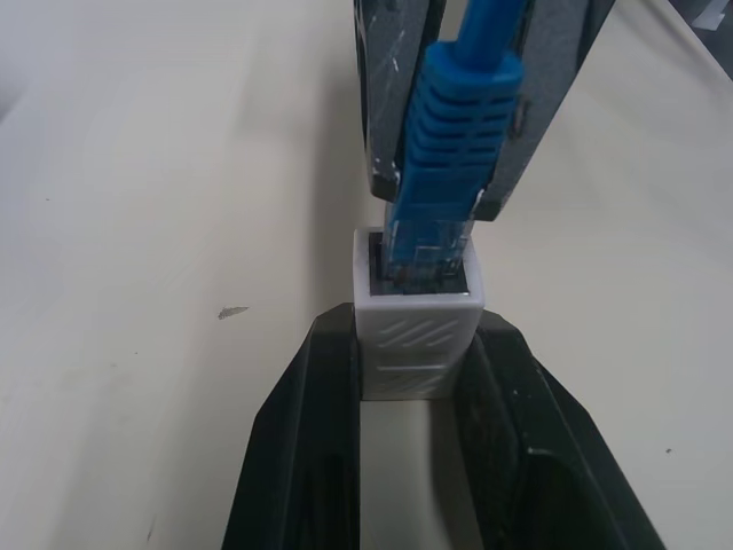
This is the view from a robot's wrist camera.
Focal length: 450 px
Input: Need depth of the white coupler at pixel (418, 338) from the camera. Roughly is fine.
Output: It's roughly 8 cm from the lens.
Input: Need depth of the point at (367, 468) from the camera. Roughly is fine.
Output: It's roughly 8 cm from the lens.
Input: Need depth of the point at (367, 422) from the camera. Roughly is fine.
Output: It's roughly 9 cm from the lens.
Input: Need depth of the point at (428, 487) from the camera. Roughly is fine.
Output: It's roughly 8 cm from the lens.
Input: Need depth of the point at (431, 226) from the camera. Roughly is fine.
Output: It's roughly 7 cm from the lens.
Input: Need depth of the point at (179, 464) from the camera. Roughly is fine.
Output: It's roughly 9 cm from the lens.
